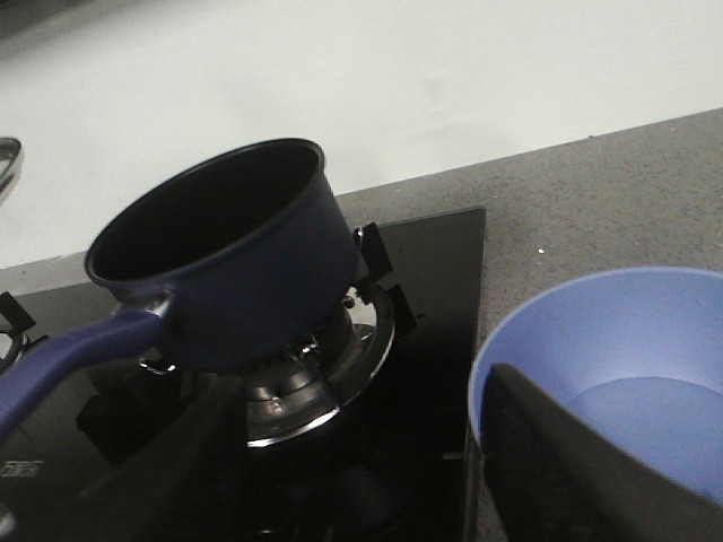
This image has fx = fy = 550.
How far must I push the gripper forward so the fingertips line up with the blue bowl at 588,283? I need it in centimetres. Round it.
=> 18
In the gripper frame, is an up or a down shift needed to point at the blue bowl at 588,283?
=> down
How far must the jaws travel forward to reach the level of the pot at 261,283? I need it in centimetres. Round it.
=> 20
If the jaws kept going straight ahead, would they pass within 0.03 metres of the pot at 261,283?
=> no
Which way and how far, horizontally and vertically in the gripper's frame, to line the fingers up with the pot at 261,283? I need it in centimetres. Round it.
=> left: 6; down: 6
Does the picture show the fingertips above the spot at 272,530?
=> yes
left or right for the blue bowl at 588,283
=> right
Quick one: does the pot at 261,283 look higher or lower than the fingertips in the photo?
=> higher
